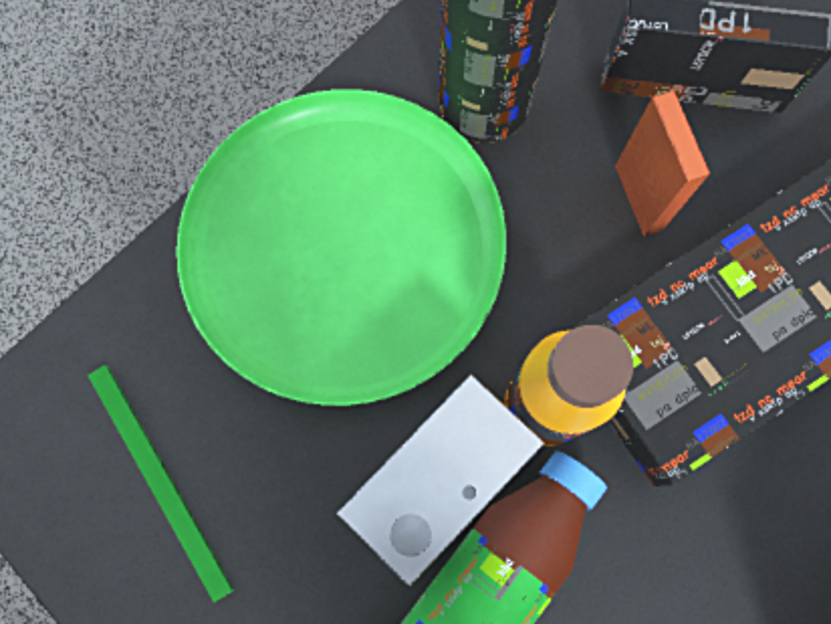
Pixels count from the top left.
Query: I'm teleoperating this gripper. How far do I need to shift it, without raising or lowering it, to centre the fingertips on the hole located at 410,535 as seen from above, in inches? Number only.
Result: 0.4
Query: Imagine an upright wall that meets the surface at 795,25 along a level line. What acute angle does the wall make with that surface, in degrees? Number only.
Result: 90
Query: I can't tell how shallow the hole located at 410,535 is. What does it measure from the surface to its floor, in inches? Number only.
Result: 0.4
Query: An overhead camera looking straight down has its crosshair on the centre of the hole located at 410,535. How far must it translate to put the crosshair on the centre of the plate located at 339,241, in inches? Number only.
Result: 6.2
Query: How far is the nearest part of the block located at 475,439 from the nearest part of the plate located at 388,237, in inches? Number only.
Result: 0.7
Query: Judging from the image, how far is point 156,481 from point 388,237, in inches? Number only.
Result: 7.2
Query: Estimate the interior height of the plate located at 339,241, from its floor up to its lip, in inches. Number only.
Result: 0.5
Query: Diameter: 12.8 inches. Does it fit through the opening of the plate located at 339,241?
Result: no
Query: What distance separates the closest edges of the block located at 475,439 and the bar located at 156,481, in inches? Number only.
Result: 2.9
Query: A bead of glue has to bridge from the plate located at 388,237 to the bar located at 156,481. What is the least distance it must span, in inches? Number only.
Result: 2.2
